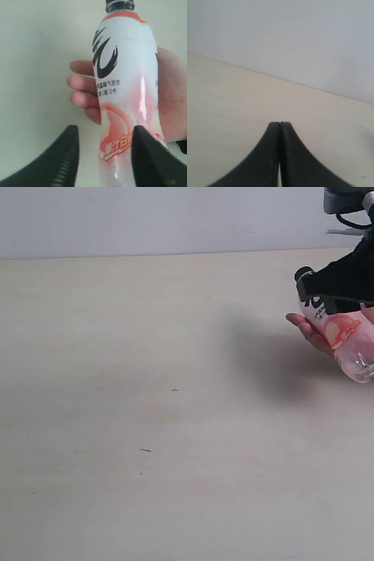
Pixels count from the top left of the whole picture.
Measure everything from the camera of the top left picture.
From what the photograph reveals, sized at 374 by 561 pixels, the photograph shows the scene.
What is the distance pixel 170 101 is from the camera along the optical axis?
20.4cm

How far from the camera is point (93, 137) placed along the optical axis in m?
0.274

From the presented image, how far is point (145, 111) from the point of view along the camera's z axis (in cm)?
16.0

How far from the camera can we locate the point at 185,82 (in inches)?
7.82

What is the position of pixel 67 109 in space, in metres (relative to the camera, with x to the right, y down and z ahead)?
(-0.038, 0.023, 0.281)

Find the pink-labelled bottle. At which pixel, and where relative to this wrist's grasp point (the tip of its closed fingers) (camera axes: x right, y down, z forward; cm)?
[127,89], offset (2.2, -3.0, 4.0)

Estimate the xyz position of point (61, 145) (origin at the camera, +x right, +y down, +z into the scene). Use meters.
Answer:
(-0.015, 0.024, 0.092)

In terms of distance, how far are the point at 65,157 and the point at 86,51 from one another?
23.0 cm

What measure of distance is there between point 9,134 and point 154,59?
21.7 cm

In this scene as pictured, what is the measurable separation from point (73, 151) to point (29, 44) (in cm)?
24.0

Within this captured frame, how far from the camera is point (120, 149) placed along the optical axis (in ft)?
0.520

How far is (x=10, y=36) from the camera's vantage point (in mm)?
300

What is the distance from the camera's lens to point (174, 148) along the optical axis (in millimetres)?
269

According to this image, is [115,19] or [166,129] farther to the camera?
[166,129]

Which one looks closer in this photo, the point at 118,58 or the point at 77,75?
the point at 118,58

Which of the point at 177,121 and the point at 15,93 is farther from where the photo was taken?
the point at 15,93

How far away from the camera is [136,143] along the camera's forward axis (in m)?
0.104

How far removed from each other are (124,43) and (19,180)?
0.429ft
